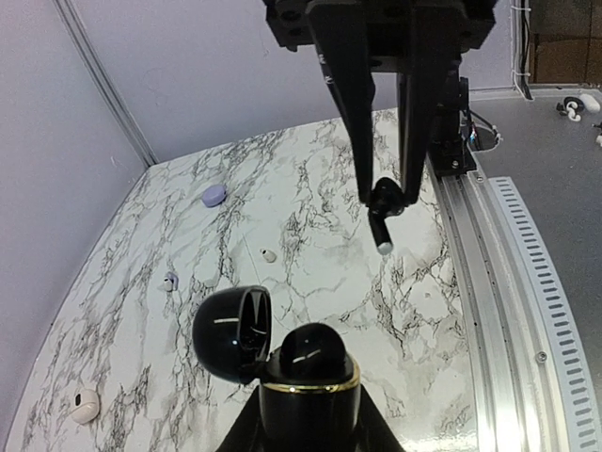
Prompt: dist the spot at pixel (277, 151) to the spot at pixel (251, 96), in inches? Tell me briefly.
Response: roughly 7.5 inches

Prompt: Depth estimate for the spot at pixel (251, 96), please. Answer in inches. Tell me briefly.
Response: About 28.1 inches.

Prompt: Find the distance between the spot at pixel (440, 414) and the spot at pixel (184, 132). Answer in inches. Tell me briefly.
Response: roughly 33.5 inches

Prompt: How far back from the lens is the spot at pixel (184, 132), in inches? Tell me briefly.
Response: About 31.6 inches.

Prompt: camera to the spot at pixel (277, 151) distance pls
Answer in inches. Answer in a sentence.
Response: I'd estimate 25.2 inches.

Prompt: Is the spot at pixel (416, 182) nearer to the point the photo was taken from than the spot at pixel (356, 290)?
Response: yep

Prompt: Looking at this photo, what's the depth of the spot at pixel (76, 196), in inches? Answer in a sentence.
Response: I'd estimate 24.1 inches.

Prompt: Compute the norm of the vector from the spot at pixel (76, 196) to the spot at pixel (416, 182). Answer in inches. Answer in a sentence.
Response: My estimate is 30.4 inches.

